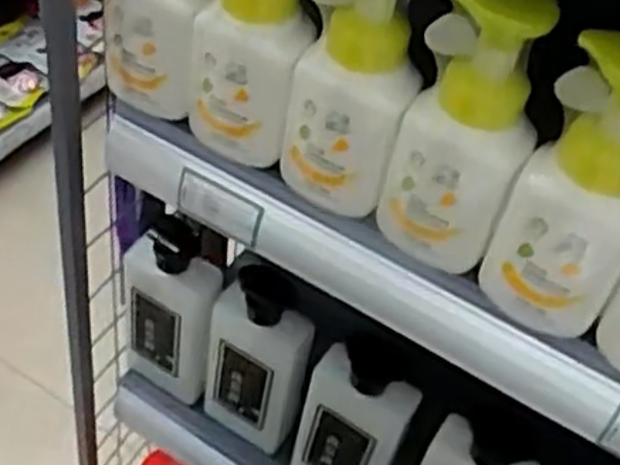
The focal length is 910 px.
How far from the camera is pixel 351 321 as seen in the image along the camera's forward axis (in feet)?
2.324

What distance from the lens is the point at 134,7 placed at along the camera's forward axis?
0.580 m

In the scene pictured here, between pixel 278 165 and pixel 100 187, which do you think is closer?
pixel 278 165

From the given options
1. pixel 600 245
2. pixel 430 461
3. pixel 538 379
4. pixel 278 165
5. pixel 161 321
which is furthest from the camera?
pixel 161 321

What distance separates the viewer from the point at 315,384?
74.6 cm

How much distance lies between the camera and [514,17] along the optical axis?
1.568ft

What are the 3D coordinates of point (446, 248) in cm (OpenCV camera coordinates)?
(8.5, 1.0, 57.0)

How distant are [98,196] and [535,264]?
368mm

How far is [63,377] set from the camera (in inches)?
61.02

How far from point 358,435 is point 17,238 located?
3.627 ft

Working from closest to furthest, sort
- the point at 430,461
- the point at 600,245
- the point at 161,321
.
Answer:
the point at 600,245 → the point at 430,461 → the point at 161,321

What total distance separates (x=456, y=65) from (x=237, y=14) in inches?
5.54

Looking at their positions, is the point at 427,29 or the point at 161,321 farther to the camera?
the point at 161,321

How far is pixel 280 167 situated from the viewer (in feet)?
1.968

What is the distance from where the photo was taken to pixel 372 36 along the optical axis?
1.785 feet

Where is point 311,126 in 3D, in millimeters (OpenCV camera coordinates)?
(1, -67, 571)

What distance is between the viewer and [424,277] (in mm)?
574

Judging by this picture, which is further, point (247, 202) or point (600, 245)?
point (247, 202)

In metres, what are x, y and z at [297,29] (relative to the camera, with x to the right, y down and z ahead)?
(-0.008, -0.129, 0.571)

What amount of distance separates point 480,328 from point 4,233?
130.3 cm

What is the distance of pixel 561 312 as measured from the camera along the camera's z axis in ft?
1.771

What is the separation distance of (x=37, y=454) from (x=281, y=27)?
44.21 inches

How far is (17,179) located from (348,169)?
4.129ft
